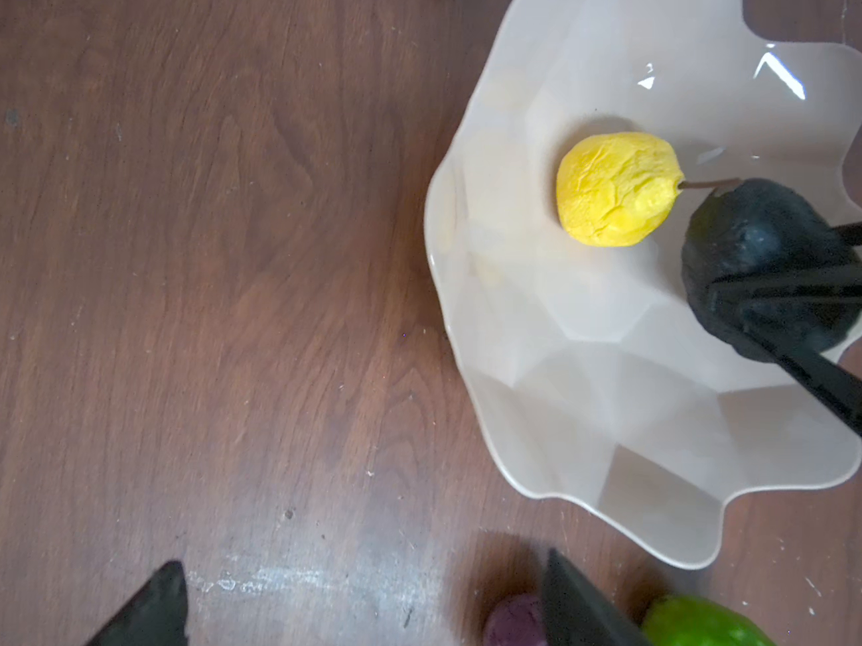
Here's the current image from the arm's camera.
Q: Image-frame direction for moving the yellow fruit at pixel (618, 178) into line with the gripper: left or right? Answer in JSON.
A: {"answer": "left"}
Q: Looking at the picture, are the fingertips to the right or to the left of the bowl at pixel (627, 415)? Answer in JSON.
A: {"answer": "left"}
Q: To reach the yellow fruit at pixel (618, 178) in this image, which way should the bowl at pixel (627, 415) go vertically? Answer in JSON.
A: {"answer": "up"}
